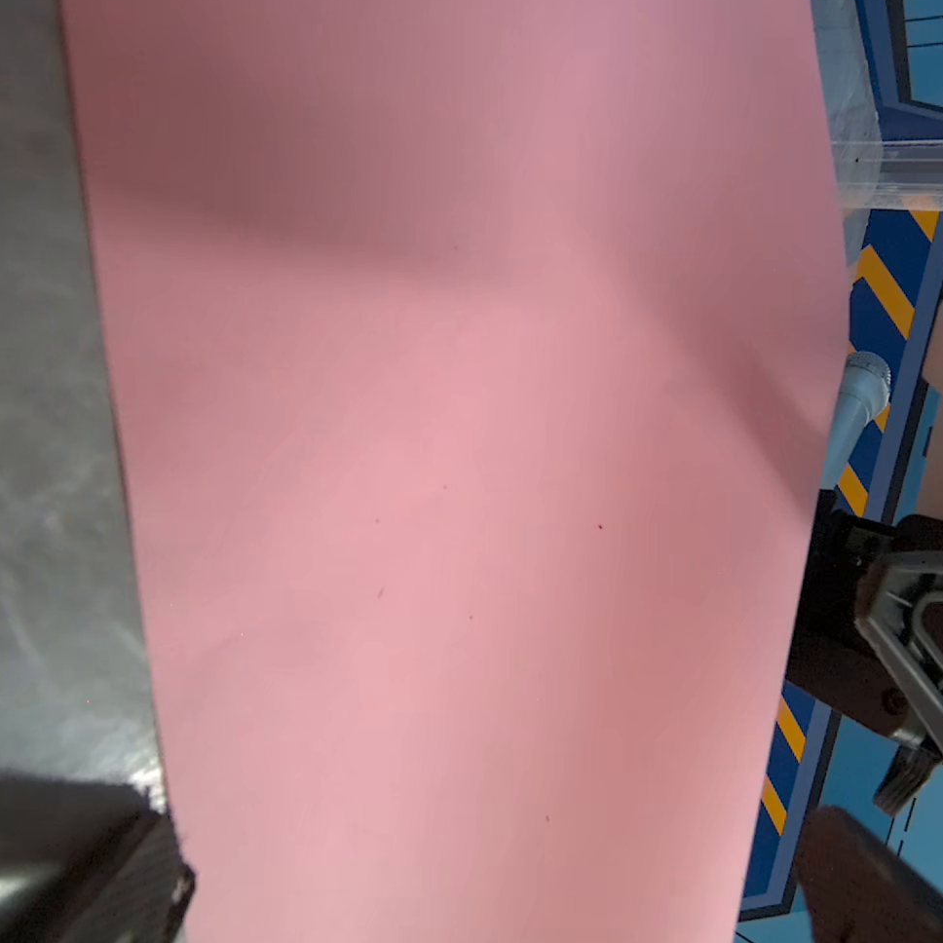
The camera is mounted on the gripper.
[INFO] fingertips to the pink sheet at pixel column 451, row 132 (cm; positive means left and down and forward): [0.7, -8.6, 5.6]
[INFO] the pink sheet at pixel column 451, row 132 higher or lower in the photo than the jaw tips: higher
